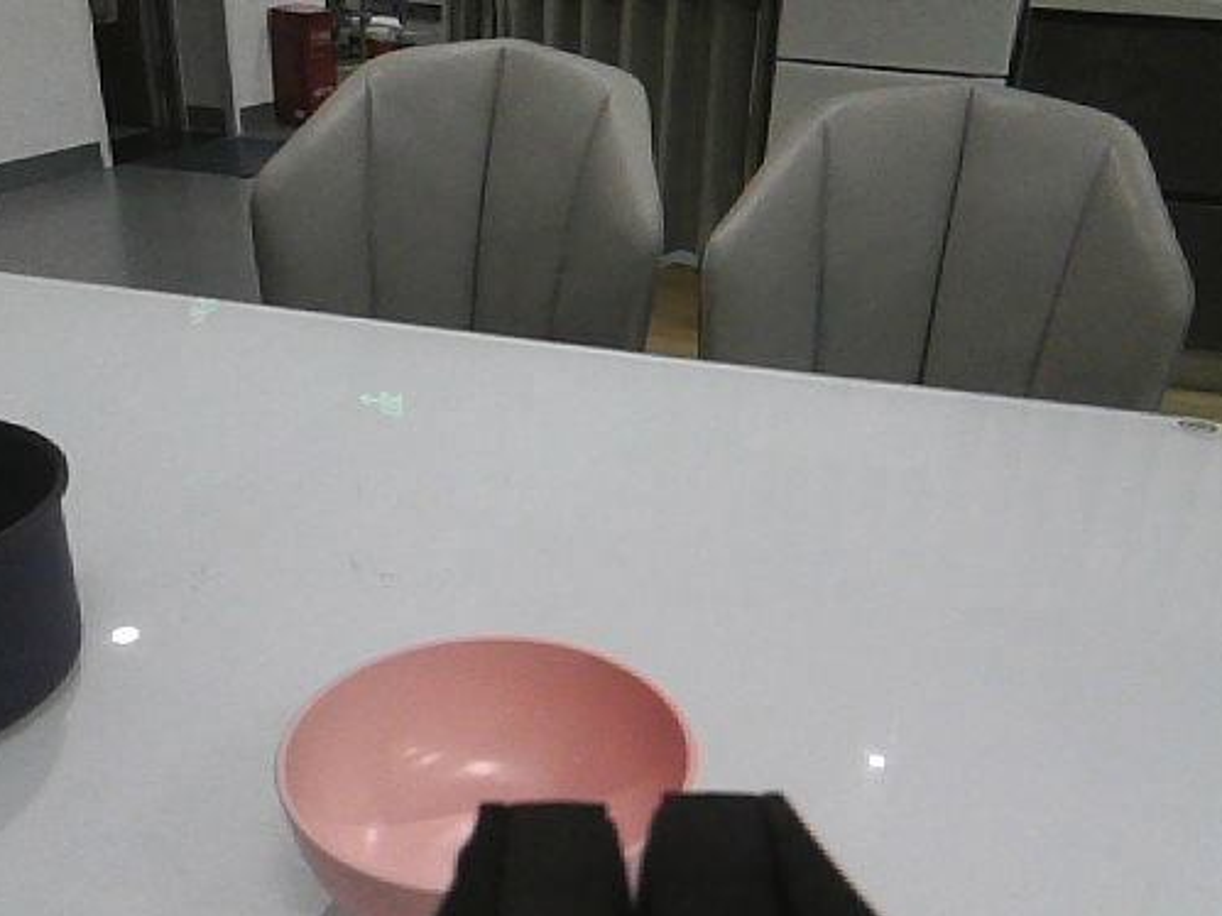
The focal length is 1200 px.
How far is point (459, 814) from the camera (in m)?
0.426
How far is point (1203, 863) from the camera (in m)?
0.445
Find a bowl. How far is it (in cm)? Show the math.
Position in the image: (434, 733)
Edge pixels: (295, 834), (673, 704)
Size in pixels = √((673 - 295)² + (834 - 704)²) = 400 px
Physical size ≈ 13.2 cm
Depth = focal length · physical size / size in pixels = 1200 · 13.2 / 400 = 39.6 cm
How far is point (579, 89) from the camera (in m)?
1.358
